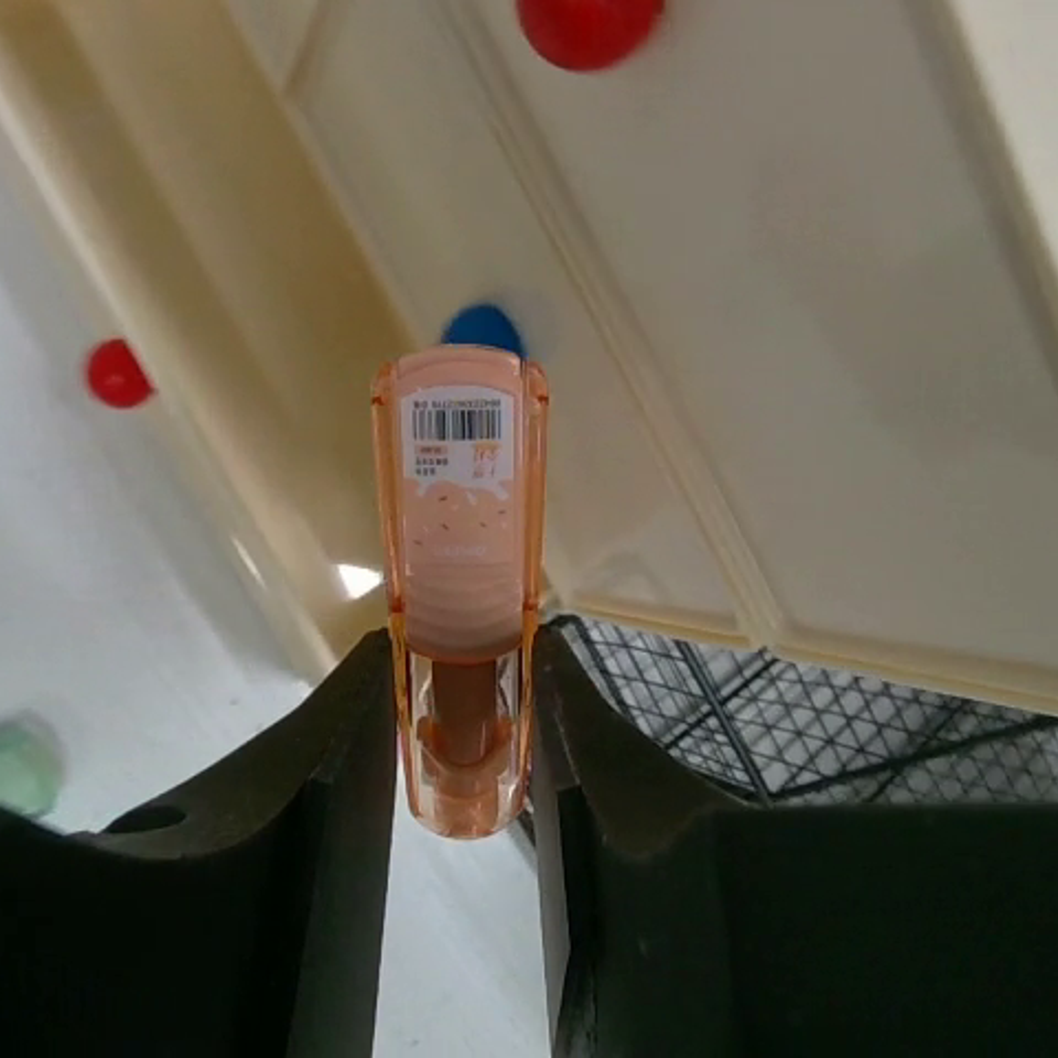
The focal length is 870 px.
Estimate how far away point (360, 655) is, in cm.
13.0
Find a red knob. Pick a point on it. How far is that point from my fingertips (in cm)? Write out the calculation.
Where the fingertips would meet: pixel (467, 648), depth ≈ 14.9 cm
Red knob: pixel (578, 34), depth ≈ 11.0 cm
Forward = object depth - fingertip depth = 11.0 - 14.9 = -3.9 cm
Right of the fingertips ≈ 1.5 cm
Down from the fingertips ≈ -8.3 cm
Straight-line distance = sqrt(forward^2 + right^2 + down^2) = sqrt((-3.9)^2 + 1.5^2 + (-8.3)^2) = 9.3 cm
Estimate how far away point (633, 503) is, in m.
0.183
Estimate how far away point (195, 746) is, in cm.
28.2
